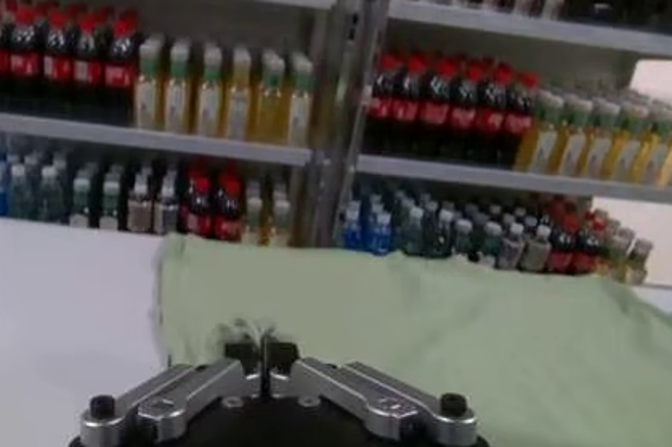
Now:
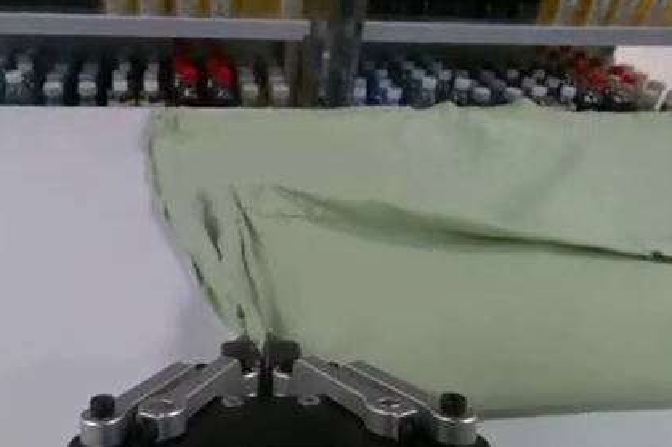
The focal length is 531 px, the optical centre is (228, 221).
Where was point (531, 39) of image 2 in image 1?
[508, 183]
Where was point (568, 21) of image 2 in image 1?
[542, 171]
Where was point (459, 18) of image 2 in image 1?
[444, 159]
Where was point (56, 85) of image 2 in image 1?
[85, 182]
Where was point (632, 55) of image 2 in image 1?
[606, 203]
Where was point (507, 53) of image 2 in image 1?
[491, 190]
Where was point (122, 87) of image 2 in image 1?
[142, 190]
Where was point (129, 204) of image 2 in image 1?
[129, 317]
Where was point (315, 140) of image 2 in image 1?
[280, 276]
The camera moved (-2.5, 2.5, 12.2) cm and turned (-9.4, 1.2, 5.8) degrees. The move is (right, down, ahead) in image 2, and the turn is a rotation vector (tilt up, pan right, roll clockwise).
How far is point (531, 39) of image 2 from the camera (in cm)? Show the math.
Same point in image 1: (508, 183)
Lens distortion: small
Without the rotation = (508, 183) rotated by (9.4, -1.2, -5.8) degrees = (492, 66)
Shift in x = 492 - 531 = -39 px
Pixels from centre = 492 - 228 = 264 px
Depth = (focal length × move right - pixels from centre × move ahead) / shift = (531 × (-2.5) - 264 × 12.2) / (-39) = (-1327.5 - 3220.8) / (-39) = -4548.3 / (-39) = 116.6 cm
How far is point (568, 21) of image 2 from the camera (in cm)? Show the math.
Same point in image 1: (542, 171)
Lens distortion: small
Without the rotation = (542, 171) rotated by (9.4, -1.2, -5.8) degrees = (526, 50)
Shift in x = 526 - 568 = -42 px
Pixels from centre = 526 - 228 = 298 px
Depth = (focal length × move right - pixels from centre × move ahead) / shift = (531 × (-2.5) - 298 × 12.2) / (-42) = (-1327.5 - 3635.6) / (-42) = -4963.1 / (-42) = 118.2 cm
